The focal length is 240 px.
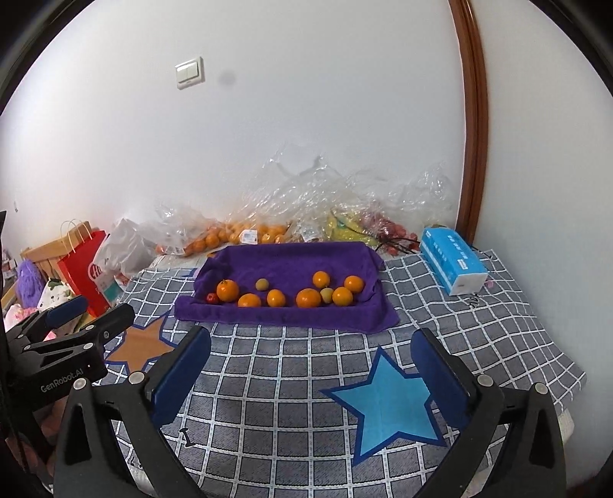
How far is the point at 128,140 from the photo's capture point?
523 mm

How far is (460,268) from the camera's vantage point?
1.202 ft

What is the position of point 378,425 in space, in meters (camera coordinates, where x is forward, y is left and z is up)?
(0.226, -0.082, -0.198)

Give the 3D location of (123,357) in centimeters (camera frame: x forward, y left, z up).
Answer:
(30.8, 34.8, -18.0)

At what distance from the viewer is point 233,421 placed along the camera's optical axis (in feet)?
0.78

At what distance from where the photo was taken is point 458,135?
52.1 centimetres

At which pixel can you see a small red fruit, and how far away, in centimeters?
(210,298), 41.4 centimeters

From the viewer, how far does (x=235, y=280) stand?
1.604 ft

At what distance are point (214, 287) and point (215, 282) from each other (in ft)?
0.04

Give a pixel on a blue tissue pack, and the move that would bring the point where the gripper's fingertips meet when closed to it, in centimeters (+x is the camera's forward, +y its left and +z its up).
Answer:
[453, 261], offset (25.5, -26.3, 3.7)

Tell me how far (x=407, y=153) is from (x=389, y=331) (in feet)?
1.59

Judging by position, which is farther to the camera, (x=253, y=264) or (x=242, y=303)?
(x=253, y=264)

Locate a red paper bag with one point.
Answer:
[86, 268]

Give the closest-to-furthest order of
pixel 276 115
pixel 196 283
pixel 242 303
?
pixel 242 303, pixel 196 283, pixel 276 115

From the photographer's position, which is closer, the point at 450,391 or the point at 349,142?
the point at 450,391

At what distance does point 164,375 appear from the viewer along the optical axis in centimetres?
6.7

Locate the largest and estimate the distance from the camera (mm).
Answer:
(228, 290), 419 mm

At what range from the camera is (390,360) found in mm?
304

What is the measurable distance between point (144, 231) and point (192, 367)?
513mm

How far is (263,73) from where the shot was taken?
18.02 inches

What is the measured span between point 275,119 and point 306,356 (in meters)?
0.55

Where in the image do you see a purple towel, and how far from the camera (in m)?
(290, 261), 0.533 m
